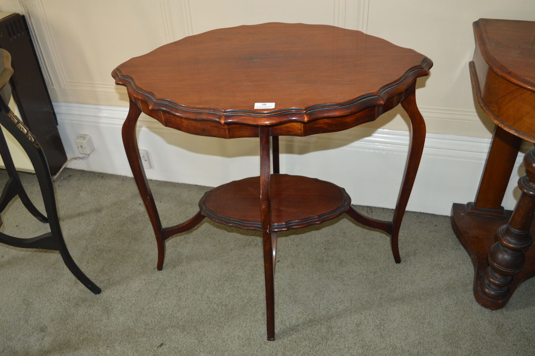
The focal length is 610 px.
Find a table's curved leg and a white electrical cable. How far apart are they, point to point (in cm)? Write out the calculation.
Table's curved leg: at (267, 227), depth ≈ 170.0 cm
White electrical cable: at (68, 162), depth ≈ 278.0 cm
Offset in the image plane ≈ 92.6 cm
Depth offset = 278.0 - 170.0 = 108.0 cm
Straight-line distance = sqrt(offset in the image plane^2 + depth offset^2) = sqrt(92.6^2 + 108.0^2) = 142.3 cm
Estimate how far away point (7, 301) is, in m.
2.085
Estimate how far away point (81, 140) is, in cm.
267.3
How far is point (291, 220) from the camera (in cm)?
187.5
